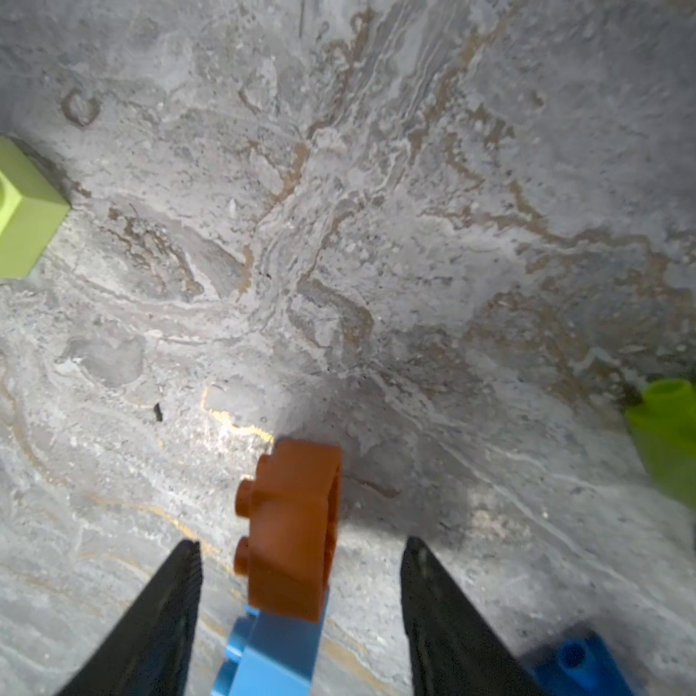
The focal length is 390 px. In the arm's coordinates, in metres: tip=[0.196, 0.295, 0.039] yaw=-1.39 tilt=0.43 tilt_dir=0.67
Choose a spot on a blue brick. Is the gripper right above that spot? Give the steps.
Blue brick: pixel (276, 656)
Going straight down, the gripper lands at: (307, 559)
Gap right in the picture ≈ -0.009 m
Gap up in the picture ≈ -0.028 m
Picture right, in the arm's axes = (cos(yaw), sin(yaw)) = (cos(-1.39), sin(-1.39)) = (0.180, -0.984)
Picture up, in the arm's axes = (-sin(yaw), cos(yaw)) = (0.984, 0.180)
Move = gap right × picture right + gap up × picture up = -0.009 × (0.180, -0.984) + (-0.028) × (0.984, 0.180) = (-0.029, 0.004) m
Goal = tip + move = (0.196, 0.295) + (-0.029, 0.004) = (0.167, 0.299) m
Length of the move = √((-0.029)² + 0.004²) = 0.029 m
Lined up (within 0.02 m)? 0.029 ≥ 0.02, so no
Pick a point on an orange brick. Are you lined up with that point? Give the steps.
Orange brick: pixel (292, 529)
Going straight down, the gripper lands at: (307, 559)
Gap right in the picture ≈ -0.004 m
Gap up in the picture ≈ 0.007 m
Picture right, in the arm's axes = (cos(yaw), sin(yaw)) = (cos(-1.39), sin(-1.39)) = (0.180, -0.984)
Picture up, in the arm's axes = (-sin(yaw), cos(yaw)) = (0.984, 0.180)
Move = gap right × picture right + gap up × picture up = -0.004 × (0.180, -0.984) + 0.007 × (0.984, 0.180) = (0.006, 0.005) m
Goal = tip + move = (0.196, 0.295) + (0.006, 0.005) = (0.202, 0.300) m
Length of the move = √(0.006² + 0.005²) = 0.008 m
Lined up (within 0.02 m)? 0.008 < 0.02, so yes
